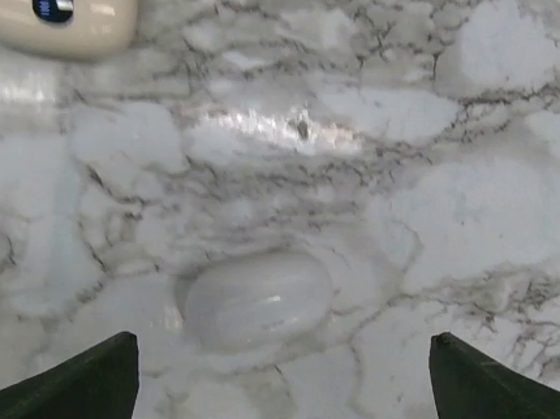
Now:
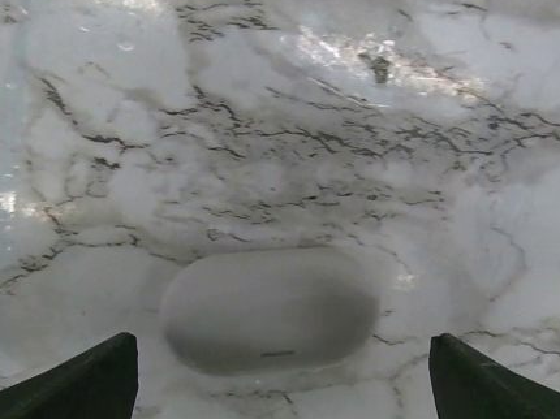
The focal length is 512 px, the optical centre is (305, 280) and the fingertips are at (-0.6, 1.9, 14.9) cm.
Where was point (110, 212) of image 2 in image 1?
[138, 250]
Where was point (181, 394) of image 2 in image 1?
[202, 379]
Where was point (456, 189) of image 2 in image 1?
[365, 199]
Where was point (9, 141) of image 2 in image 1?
[66, 211]
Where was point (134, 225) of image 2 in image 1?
[155, 256]
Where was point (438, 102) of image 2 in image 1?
[342, 144]
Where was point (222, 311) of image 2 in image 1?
[224, 308]
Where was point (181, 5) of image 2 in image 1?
[172, 108]
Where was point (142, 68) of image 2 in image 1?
[151, 150]
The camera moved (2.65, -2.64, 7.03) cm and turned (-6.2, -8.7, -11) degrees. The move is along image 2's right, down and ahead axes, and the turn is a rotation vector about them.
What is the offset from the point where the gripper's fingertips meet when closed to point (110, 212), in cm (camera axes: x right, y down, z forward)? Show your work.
Same point in image 1: (138, 250)
Lens distortion: small
With the camera's turn undone = (138, 250) rotated by (6.2, 8.7, 11) degrees = (232, 173)
Parallax in x = 232 - 110 = 122 px
Pixels from centre = 232 - 305 = -73 px
Depth = (focal length * move right - pixels from centre * move ahead) / parallax = (512 * 2.65 - (-73) * 7.03) / 122 = (1356.8 - (-513.19)) / 122 = 1869.99 / 122 = 15.3 cm
Right of the camera = (x - centre x) * depth / focal length = (110 - 305) * 15.3 / 512 = -5.8 cm
Down from the camera = (y - centre y) * depth / focal length = (212 - 280) * 15.3 / 512 = -2.0 cm
Offset = (right, down, depth) - fingertips = (-5.8, -2.0, 15.3) - (-0.6, 1.9, 14.9) = (-5.2, -3.9, 0.4) cm
Would the fingertips close on that exact spot? no
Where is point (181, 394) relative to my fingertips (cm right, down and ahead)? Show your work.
Same point in image 1: (202, 379)
Lens distortion: small
With the camera's turn undone = (202, 379) rotated by (6.2, 8.7, 11) degrees = (270, 308)
Parallax in x = 270 - 181 = 89 px
Pixels from centre = 270 - 305 = -35 px
Depth = (focal length * move right - pixels from centre * move ahead) / parallax = (512 * 2.65 - (-35) * 7.03) / 89 = (1356.8 - (-246.05)) / 89 = 1602.85 / 89 = 18.0 cm
Right of the camera = (x - centre x) * depth / focal length = (181 - 305) * 18.0 / 512 = -4.4 cm
Down from the camera = (y - centre y) * depth / focal length = (394 - 280) * 18.0 / 512 = 4.0 cm
Offset = (right, down, depth) - fingertips = (-4.4, 4.0, 18.0) - (-0.6, 1.9, 14.9) = (-3.8, 2.1, 3.1) cm
Would the fingertips close on that exact spot? no
